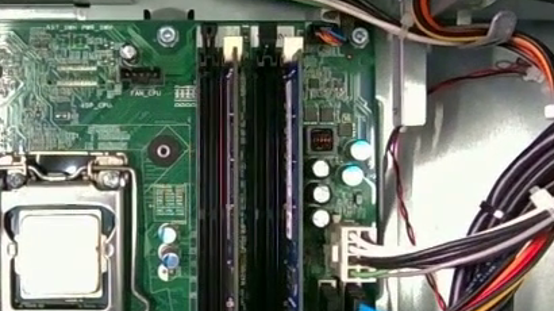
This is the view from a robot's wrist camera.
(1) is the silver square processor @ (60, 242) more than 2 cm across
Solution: Yes.
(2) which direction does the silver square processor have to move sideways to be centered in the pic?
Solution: Right.
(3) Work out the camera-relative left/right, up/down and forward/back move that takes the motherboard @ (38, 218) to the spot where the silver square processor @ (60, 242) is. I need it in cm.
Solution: 0.8 cm to the right / 0.9 cm down / 0.0 cm back.
